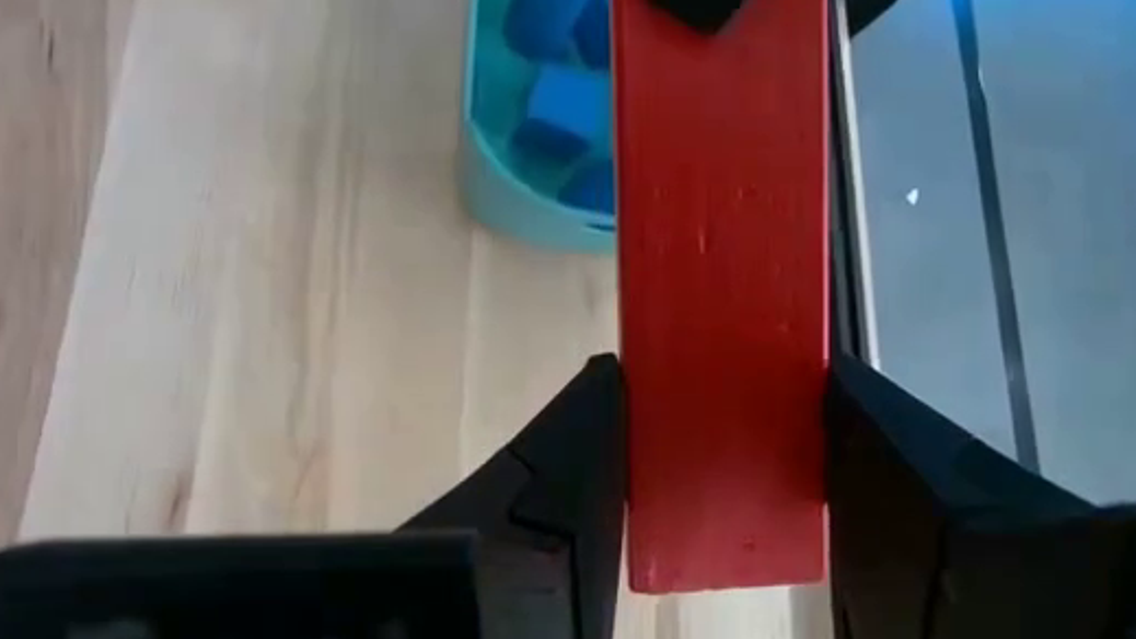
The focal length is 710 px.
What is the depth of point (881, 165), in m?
1.719
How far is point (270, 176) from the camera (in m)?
0.279
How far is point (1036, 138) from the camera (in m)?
2.055
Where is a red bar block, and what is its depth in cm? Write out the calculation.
Location: (725, 244)
Opposite edges: (720, 34), (730, 590)
Apparent size = sqrt((730 - 720)^2 + (590 - 34)^2) = 556 px
Real size ≈ 7.5 cm
Depth = focal length * real size / apparent size = 710 * 7.5 / 556 = 9.6 cm
